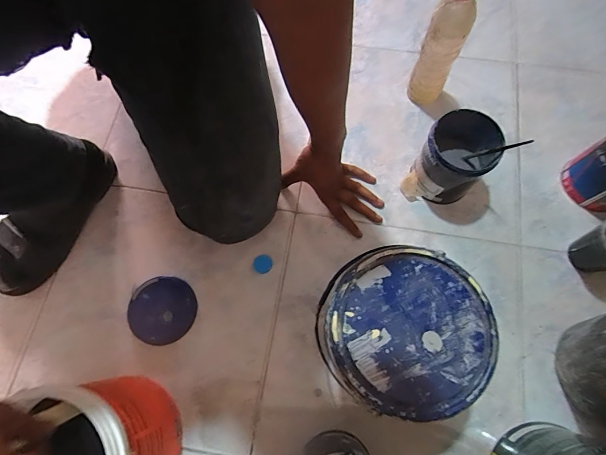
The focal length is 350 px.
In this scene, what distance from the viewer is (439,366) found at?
35.3cm

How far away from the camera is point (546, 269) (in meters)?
0.56

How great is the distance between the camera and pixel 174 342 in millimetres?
555

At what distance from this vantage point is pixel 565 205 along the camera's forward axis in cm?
58.6

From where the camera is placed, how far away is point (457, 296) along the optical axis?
1.228ft

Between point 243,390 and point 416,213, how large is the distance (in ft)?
1.33

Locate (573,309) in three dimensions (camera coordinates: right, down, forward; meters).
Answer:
(0.419, 0.126, 0.535)

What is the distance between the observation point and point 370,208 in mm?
611

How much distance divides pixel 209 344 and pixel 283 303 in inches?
5.29

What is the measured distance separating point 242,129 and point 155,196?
265 mm

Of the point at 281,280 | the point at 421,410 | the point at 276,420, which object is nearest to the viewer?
the point at 421,410

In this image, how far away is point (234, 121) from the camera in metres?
0.47

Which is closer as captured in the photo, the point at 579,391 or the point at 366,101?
the point at 579,391

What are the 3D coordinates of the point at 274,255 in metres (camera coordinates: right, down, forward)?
(-0.049, 0.048, 0.600)

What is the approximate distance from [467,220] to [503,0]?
0.53 m

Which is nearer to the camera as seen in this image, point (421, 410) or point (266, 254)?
point (421, 410)

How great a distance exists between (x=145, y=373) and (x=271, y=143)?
1.341 feet

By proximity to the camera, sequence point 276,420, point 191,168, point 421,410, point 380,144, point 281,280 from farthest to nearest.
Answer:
point 380,144 > point 281,280 > point 276,420 > point 191,168 > point 421,410

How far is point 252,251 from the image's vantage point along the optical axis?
60.4cm

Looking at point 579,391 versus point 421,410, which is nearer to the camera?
point 421,410

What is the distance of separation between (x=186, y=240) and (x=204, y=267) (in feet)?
0.20

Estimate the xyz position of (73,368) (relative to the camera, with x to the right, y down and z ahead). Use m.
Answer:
(-0.361, 0.222, 0.544)

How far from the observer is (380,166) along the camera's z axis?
636mm
